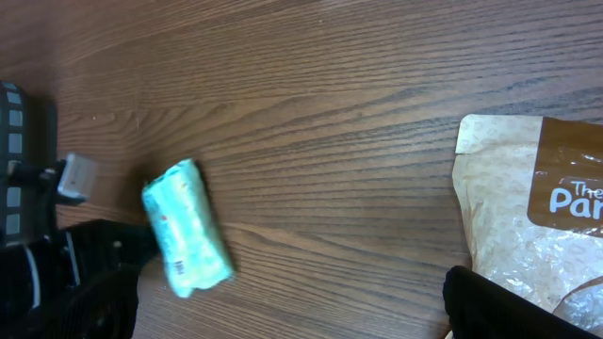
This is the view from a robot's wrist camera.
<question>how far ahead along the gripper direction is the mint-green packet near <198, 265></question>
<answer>It's 16.1 centimeters.</answer>
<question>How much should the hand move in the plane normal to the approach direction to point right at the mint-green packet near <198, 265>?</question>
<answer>Move the gripper 10.0 centimeters left and 14.1 centimeters down.</answer>
